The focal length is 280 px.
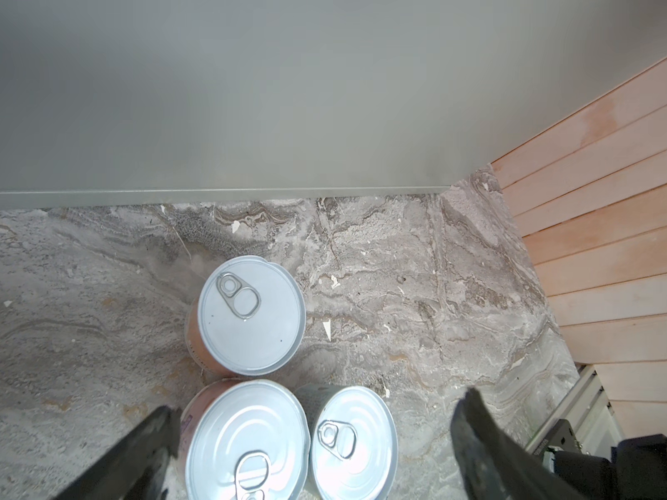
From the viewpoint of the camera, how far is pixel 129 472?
0.064m

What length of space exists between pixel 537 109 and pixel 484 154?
83 millimetres

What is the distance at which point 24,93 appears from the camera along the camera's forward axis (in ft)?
0.377

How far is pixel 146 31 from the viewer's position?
112mm

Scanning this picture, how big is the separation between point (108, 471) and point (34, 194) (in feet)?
0.644

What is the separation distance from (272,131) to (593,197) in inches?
27.63

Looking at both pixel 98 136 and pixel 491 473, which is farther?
pixel 98 136

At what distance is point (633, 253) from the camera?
57.9cm

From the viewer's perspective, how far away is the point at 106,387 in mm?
172

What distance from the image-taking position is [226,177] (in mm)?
230

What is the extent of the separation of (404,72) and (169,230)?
0.209m

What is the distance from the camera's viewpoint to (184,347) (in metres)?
0.206

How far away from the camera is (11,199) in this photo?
0.542 feet

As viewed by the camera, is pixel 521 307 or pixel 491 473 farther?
pixel 521 307

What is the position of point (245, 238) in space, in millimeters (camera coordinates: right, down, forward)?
(-86, -10, 264)

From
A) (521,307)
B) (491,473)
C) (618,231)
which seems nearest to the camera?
(491,473)

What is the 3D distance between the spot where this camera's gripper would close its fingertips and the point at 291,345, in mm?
104

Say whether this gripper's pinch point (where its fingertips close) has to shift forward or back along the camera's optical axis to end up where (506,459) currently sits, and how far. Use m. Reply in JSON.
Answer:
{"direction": "back", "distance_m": 0.021}

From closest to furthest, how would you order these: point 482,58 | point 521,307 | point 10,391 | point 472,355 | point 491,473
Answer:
point 491,473 < point 10,391 < point 482,58 < point 472,355 < point 521,307

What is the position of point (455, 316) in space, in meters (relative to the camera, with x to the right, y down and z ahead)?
(0.171, 0.089, 0.413)

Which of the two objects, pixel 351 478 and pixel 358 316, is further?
pixel 358 316

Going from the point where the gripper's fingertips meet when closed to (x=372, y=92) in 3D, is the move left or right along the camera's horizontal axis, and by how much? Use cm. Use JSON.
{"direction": "right", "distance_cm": 3.4}

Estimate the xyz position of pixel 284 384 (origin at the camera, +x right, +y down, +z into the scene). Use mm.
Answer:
(-44, 111, 242)

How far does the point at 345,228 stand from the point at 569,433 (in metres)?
0.485

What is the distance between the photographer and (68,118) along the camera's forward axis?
0.133 m

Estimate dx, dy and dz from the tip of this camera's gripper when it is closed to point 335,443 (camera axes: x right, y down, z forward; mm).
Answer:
(9, 71, 98)

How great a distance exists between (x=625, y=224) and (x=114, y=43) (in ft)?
2.623
